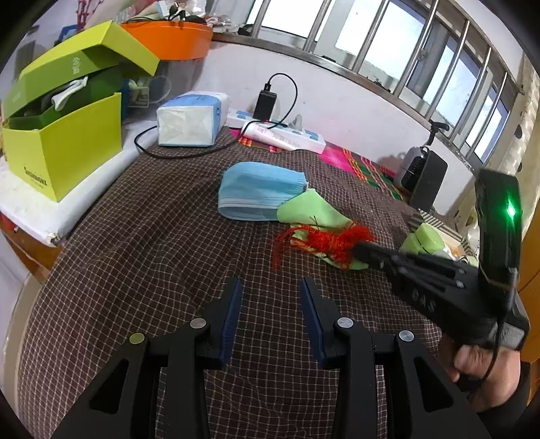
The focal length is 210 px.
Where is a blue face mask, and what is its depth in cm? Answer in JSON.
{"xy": [252, 192], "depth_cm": 20.1}
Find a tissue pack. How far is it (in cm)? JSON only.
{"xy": [192, 119], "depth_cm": 24.0}
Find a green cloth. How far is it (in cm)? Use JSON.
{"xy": [308, 208], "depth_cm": 20.2}
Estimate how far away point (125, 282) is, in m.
0.130
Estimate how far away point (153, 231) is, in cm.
17.1
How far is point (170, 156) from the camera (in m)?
0.252
